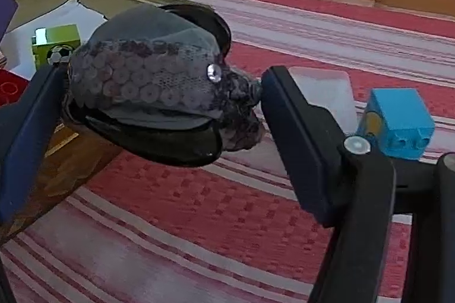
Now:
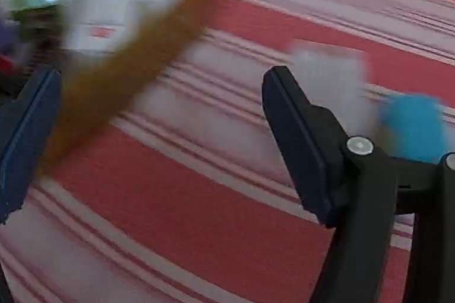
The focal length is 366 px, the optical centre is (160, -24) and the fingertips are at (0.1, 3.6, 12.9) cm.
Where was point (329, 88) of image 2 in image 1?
[322, 99]
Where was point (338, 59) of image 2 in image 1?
[326, 83]
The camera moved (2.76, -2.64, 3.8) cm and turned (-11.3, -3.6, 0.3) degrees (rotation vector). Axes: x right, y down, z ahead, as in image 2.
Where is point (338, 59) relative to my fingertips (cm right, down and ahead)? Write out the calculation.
In image 1: (326, 83)
Lens distortion: too large to triangulate
Estimated depth: about 21.7 cm
Right of the camera: about 11.8 cm
Down from the camera: about 5.5 cm
From the fingertips = (right, down, depth) - fingertips = (11.8, 5.5, 21.7) - (0.1, 3.6, 12.9) = (11.7, 1.9, 8.8) cm
Is that point where the fingertips would close? no
